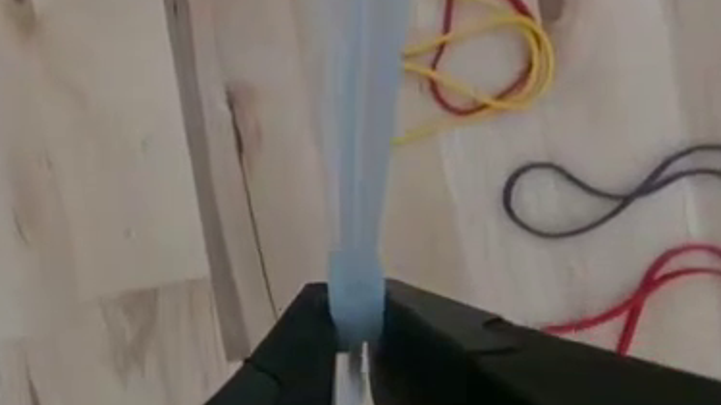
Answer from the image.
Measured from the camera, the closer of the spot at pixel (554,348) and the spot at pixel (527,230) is the spot at pixel (554,348).
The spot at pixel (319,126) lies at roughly 22 centimetres from the camera.
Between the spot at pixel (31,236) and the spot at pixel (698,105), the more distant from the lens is the spot at pixel (698,105).
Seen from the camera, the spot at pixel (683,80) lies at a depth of 24 centimetres.
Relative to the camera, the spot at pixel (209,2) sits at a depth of 22 centimetres.
